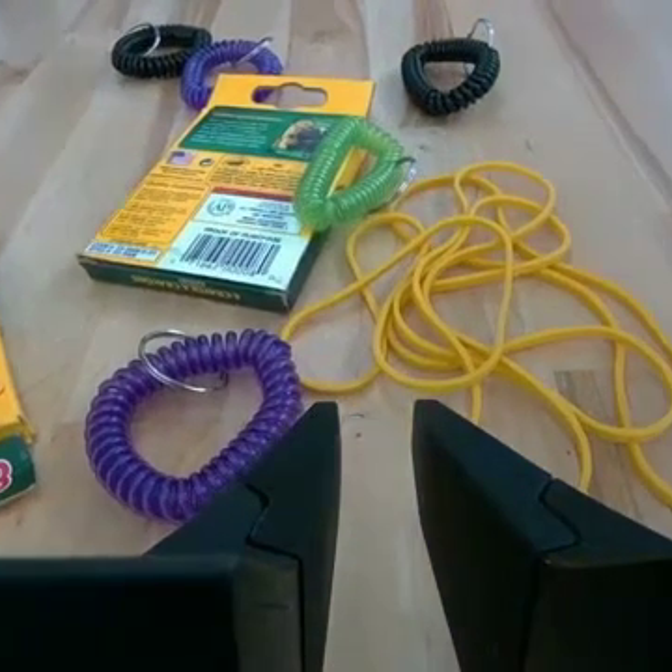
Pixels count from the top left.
An arrow in the image starts at the green coil seen at 323,208 and ends at the black coil seen at 144,66. Ignoring vertical movement, which way does it point, left or right? -> left
Pushing a blind up over this picture from the bottom, which disappears first: the green coil seen at 323,208 or the black coil seen at 144,66? -> the green coil
After a quarter turn clockwise, is the black coil seen at 144,66 above or below the green coil seen at 323,208? -> above
If a photographer sorted just the green coil seen at 323,208 and the black coil seen at 144,66 into near and far layers, would the black coil seen at 144,66 go in the background or the foreground? -> the background
If they were matching objects, which would take up more pixels in this wrist-camera shot, the black coil seen at 144,66 or the green coil seen at 323,208? -> the green coil
